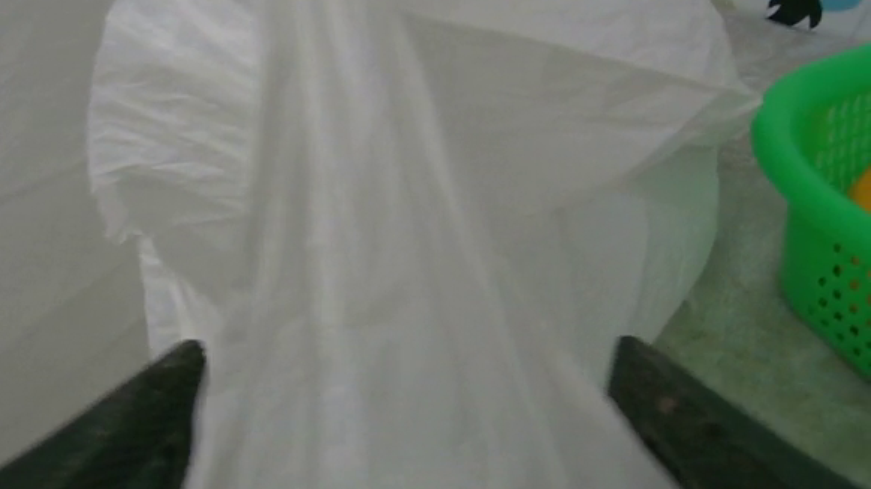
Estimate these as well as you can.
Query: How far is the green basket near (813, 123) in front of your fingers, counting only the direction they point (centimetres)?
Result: Approximately 16.6 centimeters
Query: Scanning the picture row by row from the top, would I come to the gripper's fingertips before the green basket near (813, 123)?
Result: No
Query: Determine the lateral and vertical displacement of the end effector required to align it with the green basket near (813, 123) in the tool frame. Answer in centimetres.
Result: 17.7 centimeters to the right and 2.4 centimeters down
